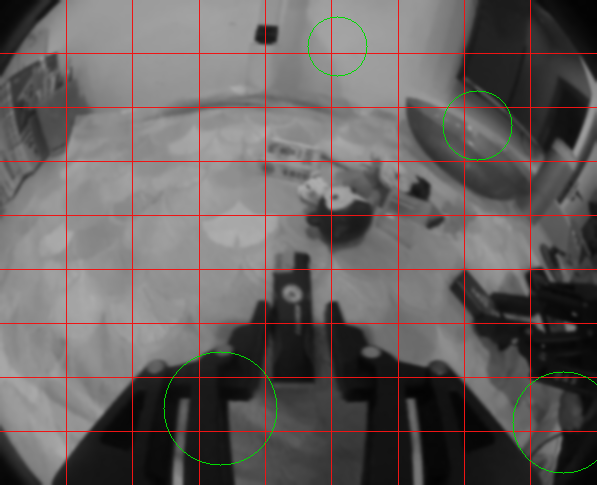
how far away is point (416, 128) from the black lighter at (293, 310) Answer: 31 cm
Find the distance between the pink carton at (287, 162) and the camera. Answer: 19 cm
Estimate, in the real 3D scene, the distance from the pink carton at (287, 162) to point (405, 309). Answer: 15 cm
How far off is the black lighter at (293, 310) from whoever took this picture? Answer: 12 cm
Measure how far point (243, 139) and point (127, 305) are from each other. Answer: 20 cm
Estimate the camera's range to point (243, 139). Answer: 22 cm
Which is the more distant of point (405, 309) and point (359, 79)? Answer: point (359, 79)
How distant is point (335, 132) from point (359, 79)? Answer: 18 cm
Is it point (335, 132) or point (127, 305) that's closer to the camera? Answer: point (127, 305)
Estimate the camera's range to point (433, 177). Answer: 27 cm
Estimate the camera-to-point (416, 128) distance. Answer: 26 cm
